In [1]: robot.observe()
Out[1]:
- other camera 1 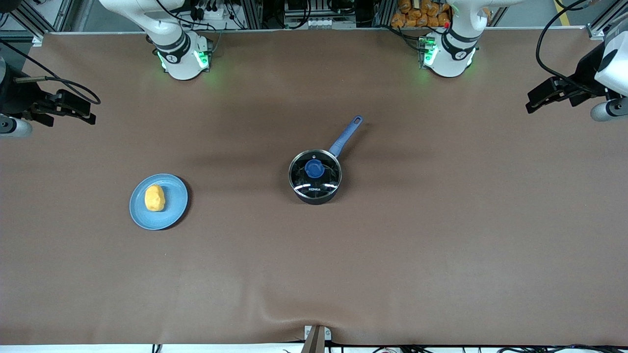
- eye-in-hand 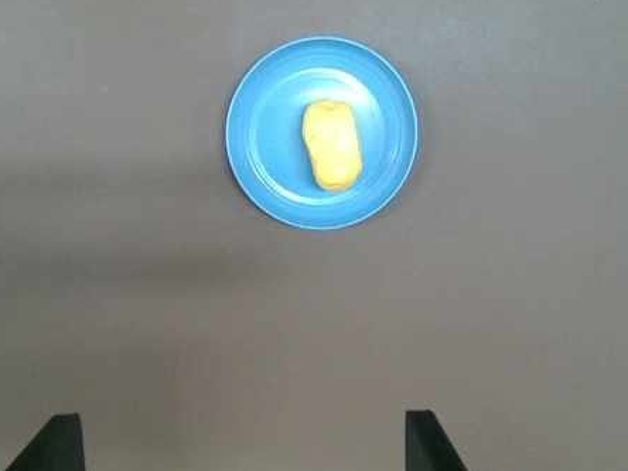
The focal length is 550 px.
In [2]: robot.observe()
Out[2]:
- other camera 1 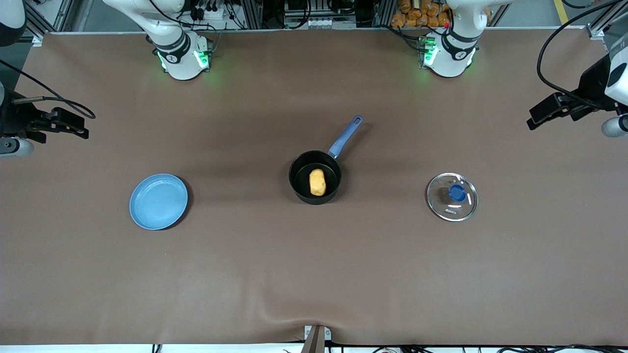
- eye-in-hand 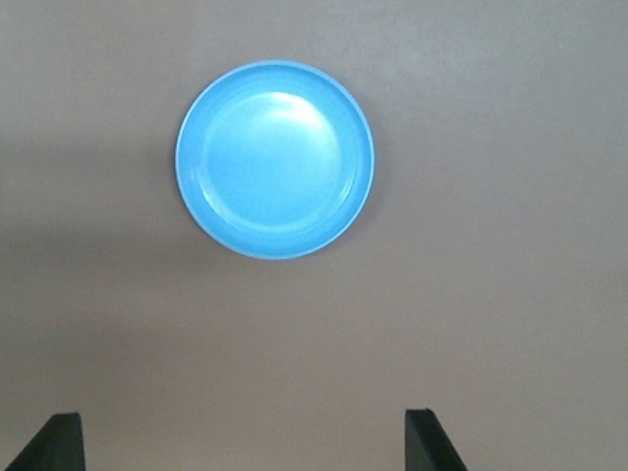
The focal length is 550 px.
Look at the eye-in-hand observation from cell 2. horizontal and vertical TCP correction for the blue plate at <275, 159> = 1cm to the right, 8cm up
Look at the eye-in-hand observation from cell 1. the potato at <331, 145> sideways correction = 6cm to the right
